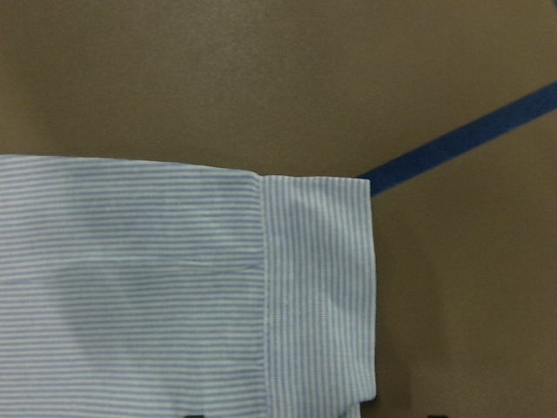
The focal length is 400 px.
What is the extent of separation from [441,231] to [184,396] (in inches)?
4.79

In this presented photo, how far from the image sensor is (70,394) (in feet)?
0.54

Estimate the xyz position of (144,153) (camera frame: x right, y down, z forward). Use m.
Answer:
(-0.057, -0.023, 0.168)

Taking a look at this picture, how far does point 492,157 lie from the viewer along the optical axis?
160mm

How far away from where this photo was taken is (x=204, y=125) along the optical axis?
0.17 metres

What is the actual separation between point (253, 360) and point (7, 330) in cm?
10.4

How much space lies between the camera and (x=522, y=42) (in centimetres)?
16.0

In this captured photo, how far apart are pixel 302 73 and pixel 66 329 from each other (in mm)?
143

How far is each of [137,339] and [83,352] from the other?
0.078 ft

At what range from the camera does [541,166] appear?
15.9 centimetres

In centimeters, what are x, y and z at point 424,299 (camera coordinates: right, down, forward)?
(5.8, 3.7, 16.2)

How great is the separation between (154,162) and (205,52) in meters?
0.05

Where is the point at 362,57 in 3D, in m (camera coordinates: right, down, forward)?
(0.034, -0.061, 0.163)

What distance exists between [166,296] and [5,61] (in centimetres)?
12.3

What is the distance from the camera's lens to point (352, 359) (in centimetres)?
15.5

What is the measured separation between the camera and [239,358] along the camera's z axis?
0.16 m

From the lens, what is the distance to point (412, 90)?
0.16m

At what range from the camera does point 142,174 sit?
0.534 ft
